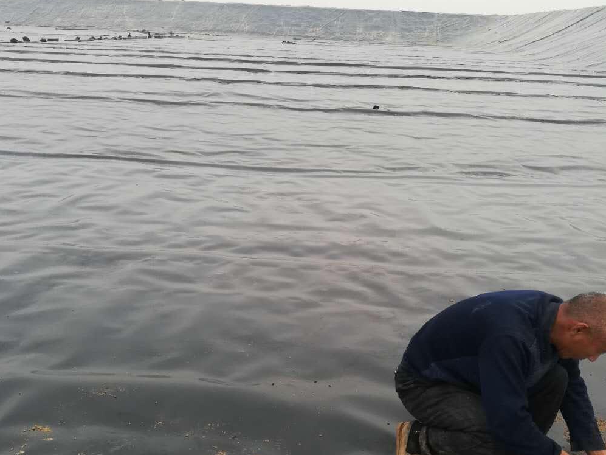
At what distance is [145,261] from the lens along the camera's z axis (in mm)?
4932

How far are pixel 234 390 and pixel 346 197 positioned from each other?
12.6 feet

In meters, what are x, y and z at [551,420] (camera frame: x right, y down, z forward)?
(1.19, 0.92, 2.65)

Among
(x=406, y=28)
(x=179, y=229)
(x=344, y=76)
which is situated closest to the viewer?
(x=179, y=229)

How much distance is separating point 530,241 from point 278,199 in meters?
2.79

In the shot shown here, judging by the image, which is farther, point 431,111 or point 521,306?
point 431,111

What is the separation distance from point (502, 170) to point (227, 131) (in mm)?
4652

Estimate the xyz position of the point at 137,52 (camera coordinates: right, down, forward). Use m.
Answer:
(-7.11, -7.55, 24.98)

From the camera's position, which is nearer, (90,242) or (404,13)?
(90,242)

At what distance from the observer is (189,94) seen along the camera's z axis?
13659 mm

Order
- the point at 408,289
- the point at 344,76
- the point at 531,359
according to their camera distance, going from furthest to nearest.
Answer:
the point at 344,76, the point at 408,289, the point at 531,359

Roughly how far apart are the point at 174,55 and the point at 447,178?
19332 mm

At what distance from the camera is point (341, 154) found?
28.8 ft

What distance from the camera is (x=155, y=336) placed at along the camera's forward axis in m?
3.83

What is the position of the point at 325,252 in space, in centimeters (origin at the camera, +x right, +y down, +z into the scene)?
(21, 23, 523)

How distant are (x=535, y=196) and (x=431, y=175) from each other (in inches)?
55.7

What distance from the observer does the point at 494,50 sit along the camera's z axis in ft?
130

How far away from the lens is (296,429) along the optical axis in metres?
3.00

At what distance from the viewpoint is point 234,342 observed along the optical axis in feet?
12.4

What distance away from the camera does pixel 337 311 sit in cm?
422

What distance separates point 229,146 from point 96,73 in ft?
31.1

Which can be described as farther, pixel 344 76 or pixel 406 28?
pixel 406 28

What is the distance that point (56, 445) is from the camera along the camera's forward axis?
2.82 metres
